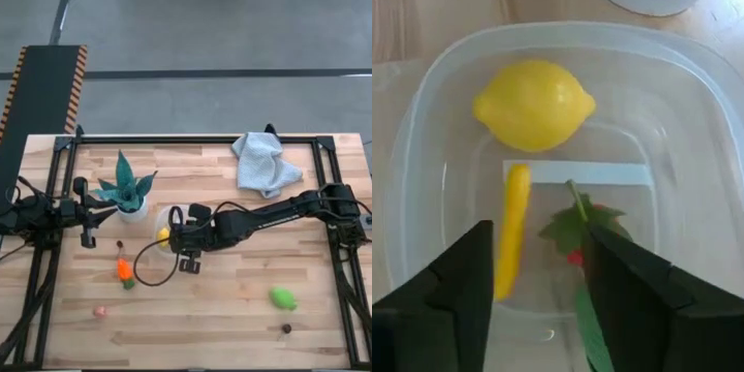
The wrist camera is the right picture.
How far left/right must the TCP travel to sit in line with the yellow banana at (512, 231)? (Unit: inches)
left: 0.4 in
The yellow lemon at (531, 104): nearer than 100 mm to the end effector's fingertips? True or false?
true
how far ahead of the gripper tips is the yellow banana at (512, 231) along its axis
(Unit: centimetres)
6.0 cm
